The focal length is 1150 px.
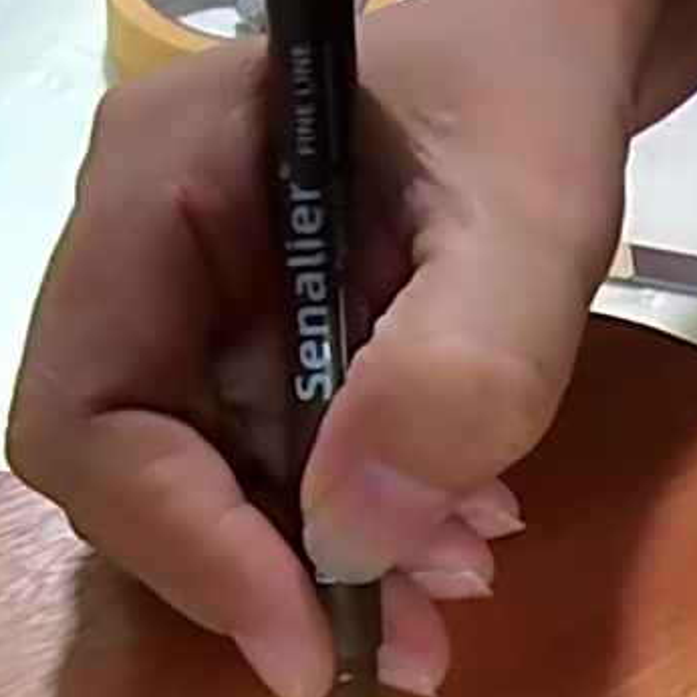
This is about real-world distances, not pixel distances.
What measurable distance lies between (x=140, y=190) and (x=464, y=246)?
0.038 m

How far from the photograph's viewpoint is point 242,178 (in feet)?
0.445

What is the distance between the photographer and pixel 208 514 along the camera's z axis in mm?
129

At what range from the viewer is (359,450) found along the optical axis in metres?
0.125

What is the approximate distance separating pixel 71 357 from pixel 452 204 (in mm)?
47

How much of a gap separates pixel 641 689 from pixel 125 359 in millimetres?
91

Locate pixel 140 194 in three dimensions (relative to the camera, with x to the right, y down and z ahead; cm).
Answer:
(-2.4, -1.8, 13.2)

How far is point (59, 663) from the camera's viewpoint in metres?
0.158

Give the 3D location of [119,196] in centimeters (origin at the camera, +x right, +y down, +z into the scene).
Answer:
(-2.6, -1.8, 13.2)

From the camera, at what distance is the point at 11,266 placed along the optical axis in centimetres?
32.4

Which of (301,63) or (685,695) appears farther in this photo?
(685,695)

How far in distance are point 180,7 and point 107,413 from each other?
339mm

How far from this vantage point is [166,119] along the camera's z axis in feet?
0.448

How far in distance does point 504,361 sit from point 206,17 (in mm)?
342

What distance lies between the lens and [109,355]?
128 mm

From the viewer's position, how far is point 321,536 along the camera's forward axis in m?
0.130

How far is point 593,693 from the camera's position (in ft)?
0.543

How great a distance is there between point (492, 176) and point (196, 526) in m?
0.053

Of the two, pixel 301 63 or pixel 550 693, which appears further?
pixel 550 693

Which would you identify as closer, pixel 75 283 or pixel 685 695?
pixel 75 283

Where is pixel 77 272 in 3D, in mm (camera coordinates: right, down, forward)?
(-31, -9, 130)
